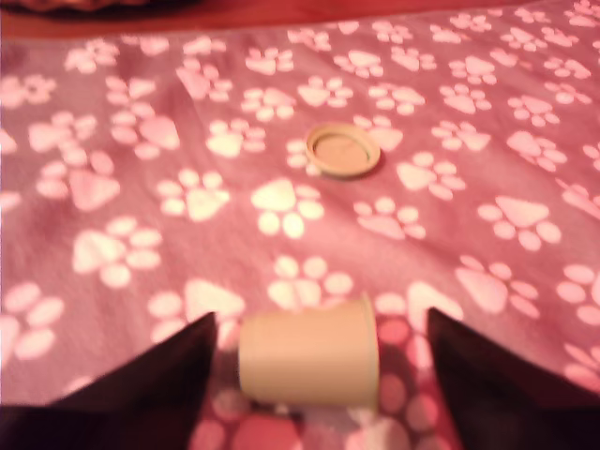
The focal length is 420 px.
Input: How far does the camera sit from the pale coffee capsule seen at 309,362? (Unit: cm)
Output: ~11.2 centimetres.
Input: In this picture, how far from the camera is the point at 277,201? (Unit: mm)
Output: ~187 millimetres.
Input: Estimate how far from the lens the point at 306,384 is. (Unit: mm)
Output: ~113 millimetres.
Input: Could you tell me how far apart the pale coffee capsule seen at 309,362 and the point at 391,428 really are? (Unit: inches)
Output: ~1.5 inches.
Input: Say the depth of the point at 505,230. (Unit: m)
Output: ~0.188 metres.
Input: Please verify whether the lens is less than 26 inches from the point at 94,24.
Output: Yes.
